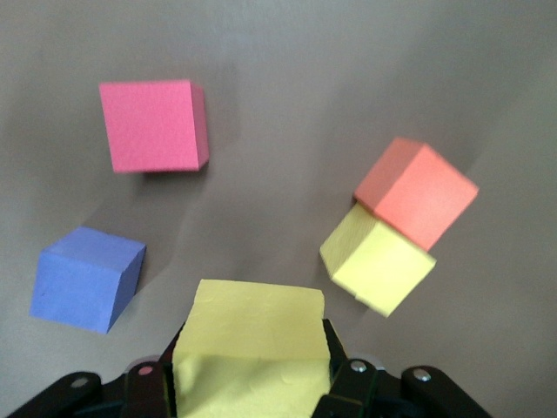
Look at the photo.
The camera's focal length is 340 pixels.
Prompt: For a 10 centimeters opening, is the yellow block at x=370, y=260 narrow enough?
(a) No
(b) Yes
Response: b

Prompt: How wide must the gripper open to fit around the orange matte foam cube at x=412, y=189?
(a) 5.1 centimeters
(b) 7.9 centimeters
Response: b

